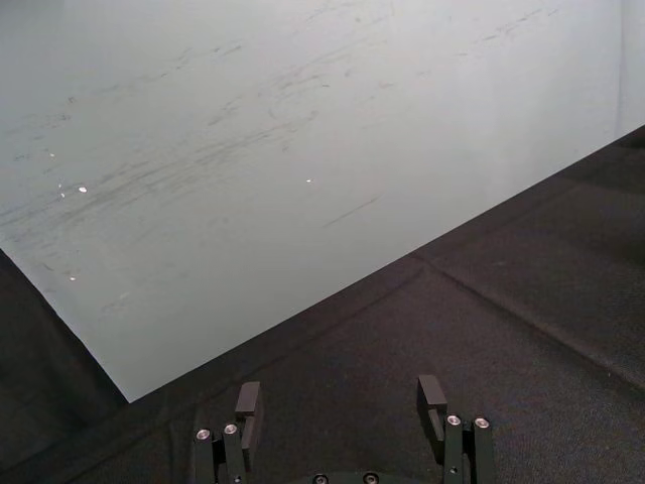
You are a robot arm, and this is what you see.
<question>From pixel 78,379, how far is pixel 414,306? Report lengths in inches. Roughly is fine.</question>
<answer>22</answer>
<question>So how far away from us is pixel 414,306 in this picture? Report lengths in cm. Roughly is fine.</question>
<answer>50</answer>
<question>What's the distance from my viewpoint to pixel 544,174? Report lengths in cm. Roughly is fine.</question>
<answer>77</answer>
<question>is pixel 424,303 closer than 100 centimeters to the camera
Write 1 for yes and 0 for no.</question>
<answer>1</answer>
